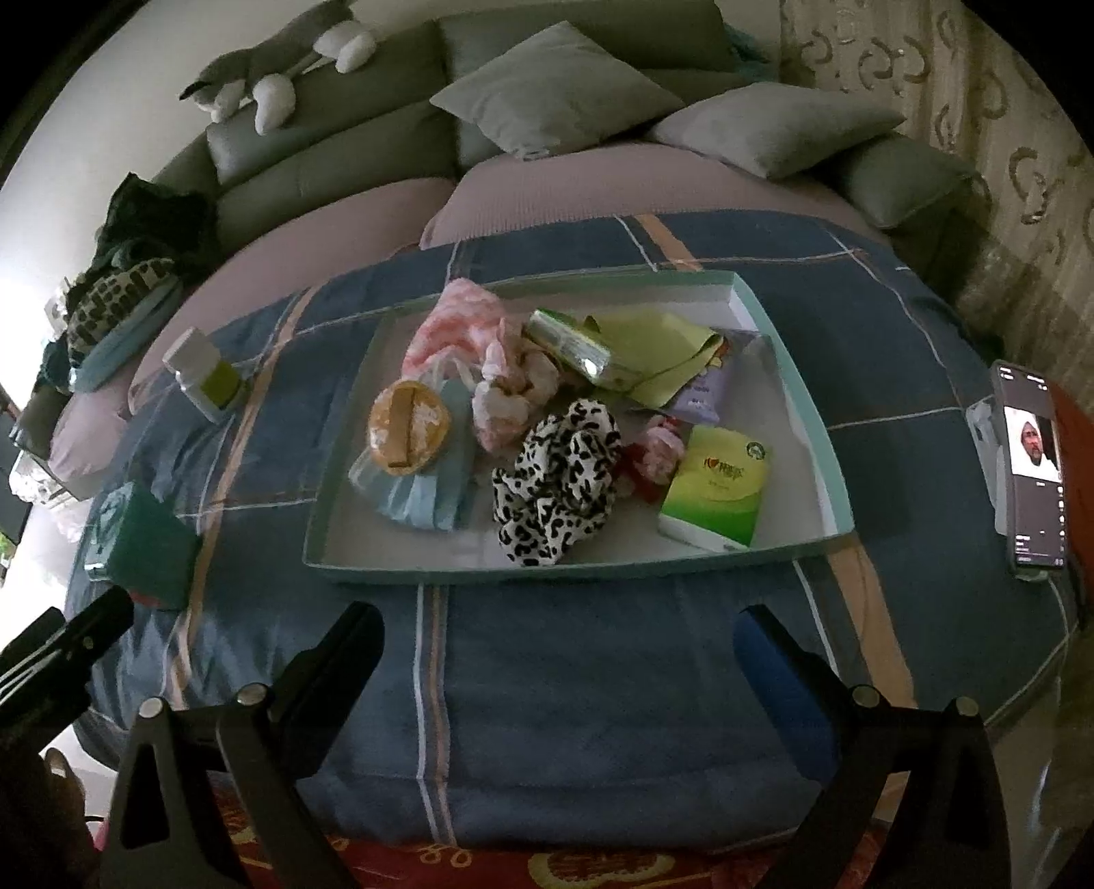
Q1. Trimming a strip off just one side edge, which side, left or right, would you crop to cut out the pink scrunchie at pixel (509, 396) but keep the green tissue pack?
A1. left

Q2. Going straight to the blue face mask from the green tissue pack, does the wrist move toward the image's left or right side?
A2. left

